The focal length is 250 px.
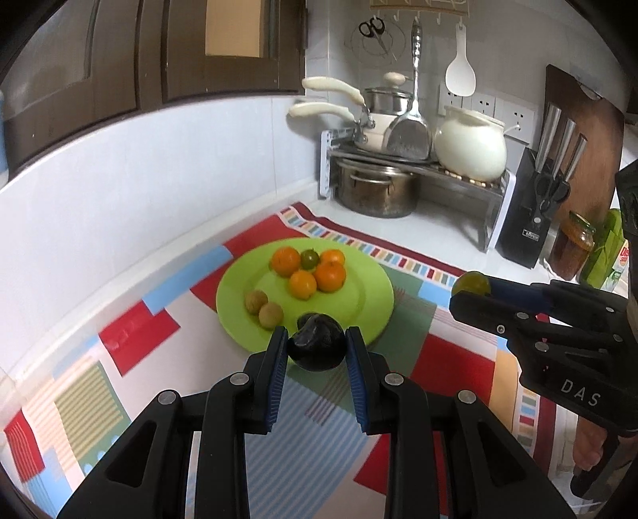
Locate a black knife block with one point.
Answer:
[530, 216]

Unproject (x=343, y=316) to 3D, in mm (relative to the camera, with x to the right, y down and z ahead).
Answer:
(31, 54, 284)

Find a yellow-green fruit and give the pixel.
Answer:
(473, 282)

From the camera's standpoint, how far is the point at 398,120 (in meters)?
0.38

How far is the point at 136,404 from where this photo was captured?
17.8cm

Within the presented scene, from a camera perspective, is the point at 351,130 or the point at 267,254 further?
the point at 351,130

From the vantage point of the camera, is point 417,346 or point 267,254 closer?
point 417,346

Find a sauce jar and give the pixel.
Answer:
[570, 248]

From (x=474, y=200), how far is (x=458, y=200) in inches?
1.76

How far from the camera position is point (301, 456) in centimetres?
16.3

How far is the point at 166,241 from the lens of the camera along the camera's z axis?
30.7 centimetres

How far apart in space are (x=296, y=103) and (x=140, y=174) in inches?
12.80

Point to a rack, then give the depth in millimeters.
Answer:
[465,183], 361 millimeters

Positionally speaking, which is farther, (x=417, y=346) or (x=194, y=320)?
(x=194, y=320)

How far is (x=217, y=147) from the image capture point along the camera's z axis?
0.31 m

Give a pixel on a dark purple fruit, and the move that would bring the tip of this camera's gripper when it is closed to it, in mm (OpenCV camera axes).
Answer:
[317,347], offset (1, 1, -21)

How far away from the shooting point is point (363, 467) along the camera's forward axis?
15.4cm

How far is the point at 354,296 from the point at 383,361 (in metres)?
0.21

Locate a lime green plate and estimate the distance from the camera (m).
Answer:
(359, 296), 0.307 m

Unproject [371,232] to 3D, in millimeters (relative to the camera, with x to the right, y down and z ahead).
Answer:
(105, -72, 454)

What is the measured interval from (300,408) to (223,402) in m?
0.16

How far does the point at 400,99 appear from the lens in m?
0.38

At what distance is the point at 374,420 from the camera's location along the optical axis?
0.212 ft
